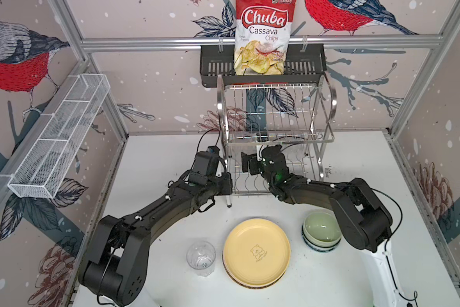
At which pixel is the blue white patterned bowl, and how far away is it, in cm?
(322, 249), 83.2 cm
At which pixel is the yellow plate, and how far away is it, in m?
(256, 252), 0.862 m
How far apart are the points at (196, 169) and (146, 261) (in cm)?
28.3
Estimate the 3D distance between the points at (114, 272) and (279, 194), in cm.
45.9
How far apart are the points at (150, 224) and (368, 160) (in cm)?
92.7
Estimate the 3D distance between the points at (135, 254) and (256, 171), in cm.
54.4
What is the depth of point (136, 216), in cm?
51.2
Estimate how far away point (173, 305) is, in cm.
81.9
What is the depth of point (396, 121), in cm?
122.1
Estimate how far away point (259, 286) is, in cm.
79.3
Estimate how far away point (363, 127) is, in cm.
127.5
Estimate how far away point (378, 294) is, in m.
0.65
